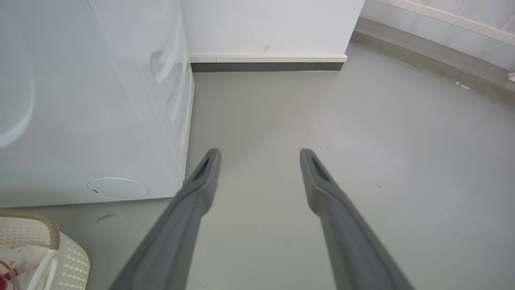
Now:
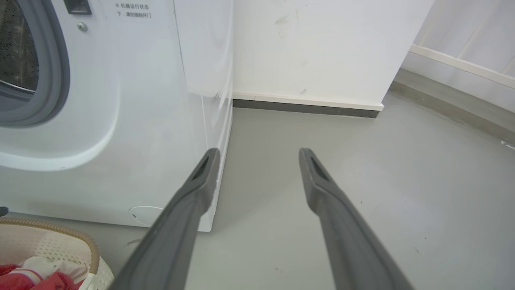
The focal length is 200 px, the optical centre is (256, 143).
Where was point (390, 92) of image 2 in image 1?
[354, 44]
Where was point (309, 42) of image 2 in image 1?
out of view
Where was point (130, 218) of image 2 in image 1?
[93, 195]
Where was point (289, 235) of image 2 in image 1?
[260, 189]
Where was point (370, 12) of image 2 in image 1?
out of view
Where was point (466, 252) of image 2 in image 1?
[422, 184]
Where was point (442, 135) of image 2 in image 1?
[403, 81]
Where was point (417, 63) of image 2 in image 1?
[379, 12]
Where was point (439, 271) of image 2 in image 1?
[398, 202]
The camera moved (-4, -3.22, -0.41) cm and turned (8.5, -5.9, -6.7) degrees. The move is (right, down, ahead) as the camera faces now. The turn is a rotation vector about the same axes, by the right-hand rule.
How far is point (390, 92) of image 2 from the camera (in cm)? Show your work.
Same point in image 1: (354, 44)
Lens distortion: small
With the camera's turn undone = (354, 44) rotated by (-8.5, 5.9, 6.7) degrees = (384, 87)
Disparity in x = 384 - 390 = -6 px, too small to triangulate
Estimated depth: about 113.5 cm
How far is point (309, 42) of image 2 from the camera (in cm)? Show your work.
Same point in image 1: out of view, so can't triangulate
Estimated depth: about 73.8 cm
